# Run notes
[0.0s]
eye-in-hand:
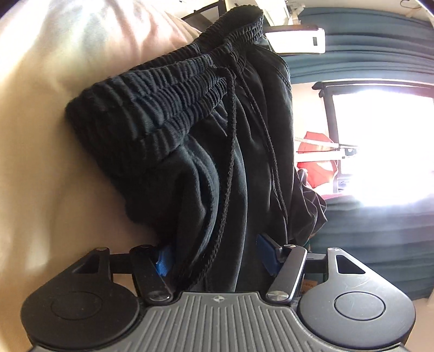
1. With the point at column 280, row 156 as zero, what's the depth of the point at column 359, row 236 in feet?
4.3 ft
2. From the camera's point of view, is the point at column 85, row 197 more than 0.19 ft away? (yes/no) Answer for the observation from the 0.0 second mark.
yes
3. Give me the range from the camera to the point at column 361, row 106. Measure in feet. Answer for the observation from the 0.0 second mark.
4.8 ft
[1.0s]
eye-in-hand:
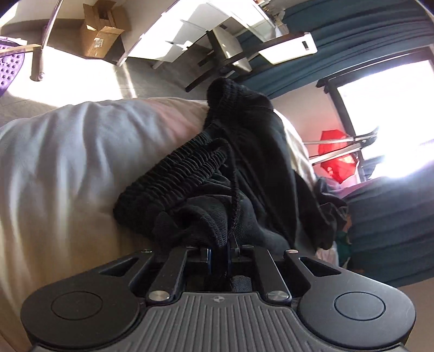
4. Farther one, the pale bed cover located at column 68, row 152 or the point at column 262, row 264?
the pale bed cover located at column 68, row 152
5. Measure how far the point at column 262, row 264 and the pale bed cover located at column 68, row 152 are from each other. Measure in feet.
0.7 ft
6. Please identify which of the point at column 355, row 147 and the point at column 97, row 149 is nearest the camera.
the point at column 97, row 149
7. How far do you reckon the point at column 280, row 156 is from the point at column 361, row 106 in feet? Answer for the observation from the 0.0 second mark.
6.2 ft
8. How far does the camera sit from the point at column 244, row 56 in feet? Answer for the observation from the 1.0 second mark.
3.6 ft
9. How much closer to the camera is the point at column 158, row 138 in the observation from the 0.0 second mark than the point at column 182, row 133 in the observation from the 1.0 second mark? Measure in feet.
0.7 ft
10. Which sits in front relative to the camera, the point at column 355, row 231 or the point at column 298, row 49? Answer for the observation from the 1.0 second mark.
the point at column 298, row 49
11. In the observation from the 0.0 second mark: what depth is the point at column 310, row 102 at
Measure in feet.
5.1 ft
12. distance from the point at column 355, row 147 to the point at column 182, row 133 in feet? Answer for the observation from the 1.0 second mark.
4.1 ft
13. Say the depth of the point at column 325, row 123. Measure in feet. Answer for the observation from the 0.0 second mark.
5.1 ft
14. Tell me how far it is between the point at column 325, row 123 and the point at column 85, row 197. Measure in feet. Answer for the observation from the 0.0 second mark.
6.2 ft
